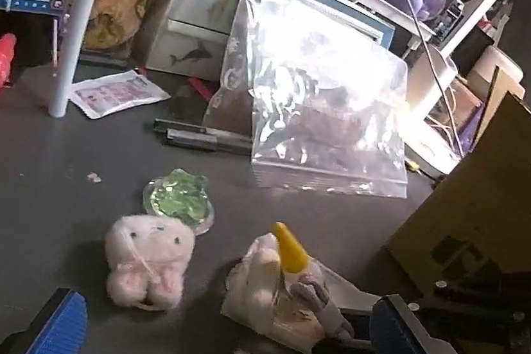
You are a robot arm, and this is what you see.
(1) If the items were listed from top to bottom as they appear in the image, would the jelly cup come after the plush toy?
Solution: No.
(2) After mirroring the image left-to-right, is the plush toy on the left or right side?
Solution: Right.
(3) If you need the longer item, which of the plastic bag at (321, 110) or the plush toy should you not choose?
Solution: The plush toy.
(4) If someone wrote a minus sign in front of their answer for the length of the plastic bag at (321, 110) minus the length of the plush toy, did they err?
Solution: Yes.
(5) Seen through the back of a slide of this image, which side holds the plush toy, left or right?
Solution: Right.
